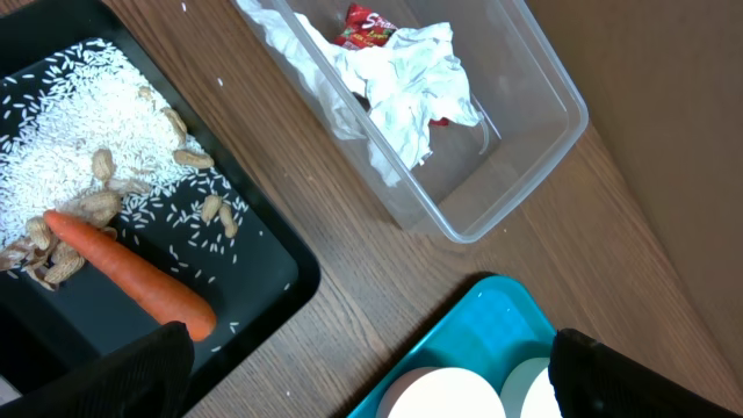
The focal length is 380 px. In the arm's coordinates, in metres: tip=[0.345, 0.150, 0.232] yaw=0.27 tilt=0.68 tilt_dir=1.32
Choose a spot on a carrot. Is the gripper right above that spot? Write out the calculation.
Carrot: pixel (164, 296)
Going straight down, the gripper lands at: (264, 280)
Gap right in the picture ≈ -0.071 m
Gap up in the picture ≈ -0.008 m
Picture right, in the arm's axes = (cos(yaw), sin(yaw)) = (cos(0.27), sin(0.27)) = (0.964, 0.267)
Picture up, in the arm's axes = (-sin(yaw), cos(yaw)) = (-0.267, 0.964)
Move = gap right · picture right + gap up · picture up = -0.071 · (0.964, 0.267) + (-0.008) · (-0.267, 0.964) = (-0.066, -0.027) m
New position = tip + move = (0.345, 0.150) + (-0.066, -0.027) = (0.279, 0.123) m
Length of the move = √((-0.066)² + (-0.027)²) = 0.071 m
Lined up (within 0.02 m)? 0.071 ≥ 0.02, so no
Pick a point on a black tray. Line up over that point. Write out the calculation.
Black tray: pixel (67, 325)
Going straight down, the gripper lands at: (264, 280)
Gap right in the picture ≈ -0.134 m
Gap up in the picture ≈ -0.029 m
Picture right, in the arm's axes = (cos(yaw), sin(yaw)) = (cos(0.27), sin(0.27)) = (0.964, 0.267)
Picture up, in the arm's axes = (-sin(yaw), cos(yaw)) = (-0.267, 0.964)
Move = gap right · picture right + gap up · picture up = -0.134 · (0.964, 0.267) + (-0.029) · (-0.267, 0.964) = (-0.121, -0.064) m
New position = tip + move = (0.345, 0.150) + (-0.121, -0.064) = (0.224, 0.086) m
Length of the move = √((-0.121)² + (-0.064)²) = 0.137 m
Lined up before the move (within 0.02 m)? 0.137 ≥ 0.02, so no
